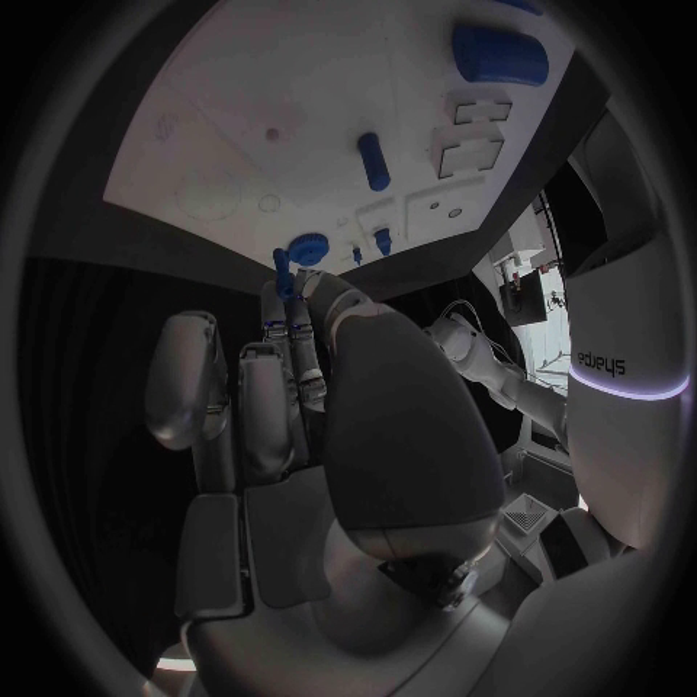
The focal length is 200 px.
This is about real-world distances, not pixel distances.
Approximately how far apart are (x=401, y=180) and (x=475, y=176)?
10.2cm

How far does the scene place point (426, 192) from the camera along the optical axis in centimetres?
20.0

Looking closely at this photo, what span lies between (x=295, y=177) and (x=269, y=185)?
0.029 meters

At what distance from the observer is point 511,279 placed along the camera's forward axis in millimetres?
1341

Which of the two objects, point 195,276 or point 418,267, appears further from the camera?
point 418,267

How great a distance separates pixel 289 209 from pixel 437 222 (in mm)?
229

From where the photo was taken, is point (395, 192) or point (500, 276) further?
point (500, 276)

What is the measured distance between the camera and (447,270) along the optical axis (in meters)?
0.579

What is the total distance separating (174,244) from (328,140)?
0.189 metres

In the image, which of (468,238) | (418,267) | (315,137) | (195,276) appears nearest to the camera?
(315,137)

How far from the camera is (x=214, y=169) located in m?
0.111

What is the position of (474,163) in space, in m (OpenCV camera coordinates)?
(0.130, -0.146, 0.135)

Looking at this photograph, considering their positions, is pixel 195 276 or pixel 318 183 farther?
pixel 195 276

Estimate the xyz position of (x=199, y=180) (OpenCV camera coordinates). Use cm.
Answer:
(-11.9, -11.0, 11.3)

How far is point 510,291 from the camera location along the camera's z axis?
1386 mm

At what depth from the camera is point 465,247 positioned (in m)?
0.407

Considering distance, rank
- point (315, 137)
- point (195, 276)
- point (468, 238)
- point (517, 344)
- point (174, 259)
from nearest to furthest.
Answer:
point (315, 137), point (174, 259), point (195, 276), point (468, 238), point (517, 344)

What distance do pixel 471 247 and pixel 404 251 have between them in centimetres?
20.8

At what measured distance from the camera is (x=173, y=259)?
180mm

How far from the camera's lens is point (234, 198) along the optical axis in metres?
0.148

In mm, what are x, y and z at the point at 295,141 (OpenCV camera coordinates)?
(-34, -116, 107)

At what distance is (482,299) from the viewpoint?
1.313 meters

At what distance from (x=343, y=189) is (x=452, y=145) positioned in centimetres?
11.2
